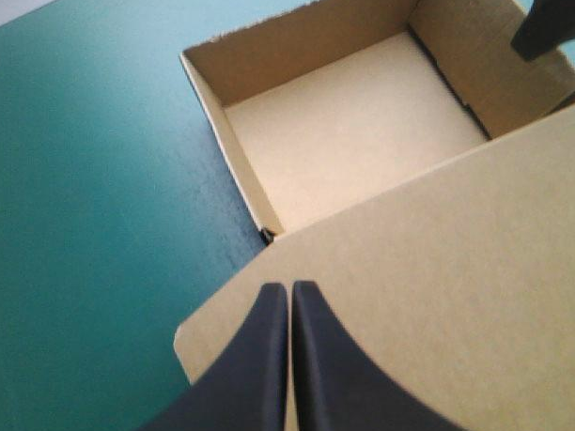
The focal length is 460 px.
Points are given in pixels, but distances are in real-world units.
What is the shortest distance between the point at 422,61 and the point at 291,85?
14.3 cm

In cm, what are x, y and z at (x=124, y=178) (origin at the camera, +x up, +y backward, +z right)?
(3.9, -48.6, -17.0)

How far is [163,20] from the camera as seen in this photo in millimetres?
553

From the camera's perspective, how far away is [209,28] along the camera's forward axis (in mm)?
544

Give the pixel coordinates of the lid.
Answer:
(440, 302)

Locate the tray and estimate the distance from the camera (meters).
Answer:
(355, 132), 0.478 meters

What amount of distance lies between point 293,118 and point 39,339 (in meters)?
0.323

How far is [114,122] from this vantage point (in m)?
0.511

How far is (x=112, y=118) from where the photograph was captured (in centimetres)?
51.2

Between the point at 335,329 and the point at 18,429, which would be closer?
the point at 335,329

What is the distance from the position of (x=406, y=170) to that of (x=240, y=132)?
0.579 feet

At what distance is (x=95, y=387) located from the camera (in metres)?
0.416

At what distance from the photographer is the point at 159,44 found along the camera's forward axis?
54.2 cm

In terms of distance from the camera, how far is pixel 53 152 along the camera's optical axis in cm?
50.3

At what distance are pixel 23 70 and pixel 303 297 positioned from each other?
0.571 metres

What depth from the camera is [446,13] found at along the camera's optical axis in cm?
43.2

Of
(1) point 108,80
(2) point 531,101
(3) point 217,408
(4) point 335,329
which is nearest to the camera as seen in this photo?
(3) point 217,408

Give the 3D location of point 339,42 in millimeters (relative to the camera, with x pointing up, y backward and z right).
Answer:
(178, -472, 54)

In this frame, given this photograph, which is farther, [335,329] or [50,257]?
[50,257]
